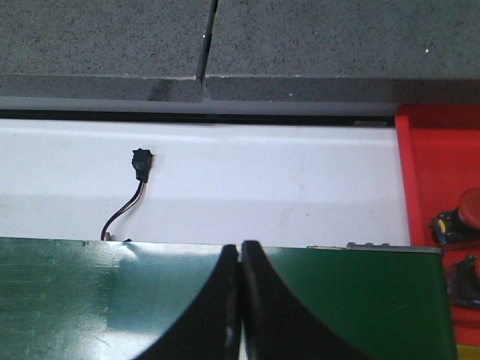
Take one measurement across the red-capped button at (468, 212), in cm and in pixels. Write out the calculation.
Real span ≈ 3.0 cm
Endpoints: (468, 190), (468, 225)
Span in pixels = 225 - 190 = 35 px
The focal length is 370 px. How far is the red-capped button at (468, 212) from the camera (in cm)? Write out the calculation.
Distance = focal length · real span / span in pixels = 370 · 3.0 / 35 = 31.7 cm
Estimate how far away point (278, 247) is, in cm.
31.6
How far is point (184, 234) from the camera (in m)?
0.401
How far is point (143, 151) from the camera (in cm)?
44.2
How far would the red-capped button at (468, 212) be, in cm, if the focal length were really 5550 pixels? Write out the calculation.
Distance = focal length · real span / span in pixels = 5550 · 3.0 / 35 = 475.7 cm
